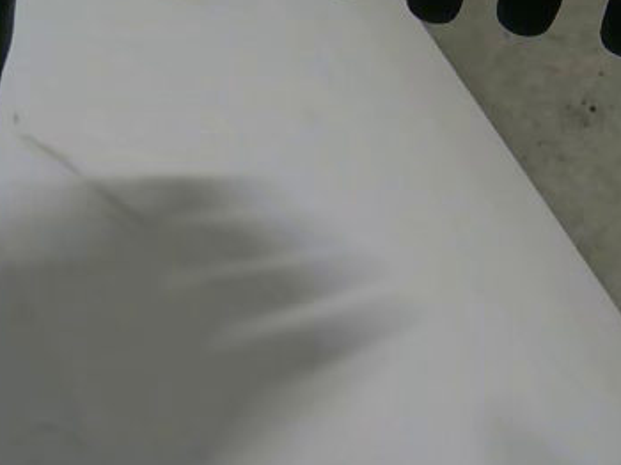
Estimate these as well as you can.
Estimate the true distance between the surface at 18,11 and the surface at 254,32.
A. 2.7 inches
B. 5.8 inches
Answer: B
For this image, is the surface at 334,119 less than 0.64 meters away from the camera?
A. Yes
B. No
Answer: A
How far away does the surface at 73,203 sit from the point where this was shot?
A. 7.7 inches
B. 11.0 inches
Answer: A
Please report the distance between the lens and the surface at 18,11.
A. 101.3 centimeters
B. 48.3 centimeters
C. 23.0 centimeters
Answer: C
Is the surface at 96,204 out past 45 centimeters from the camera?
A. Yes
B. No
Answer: B
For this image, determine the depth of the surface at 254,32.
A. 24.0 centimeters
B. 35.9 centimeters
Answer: B
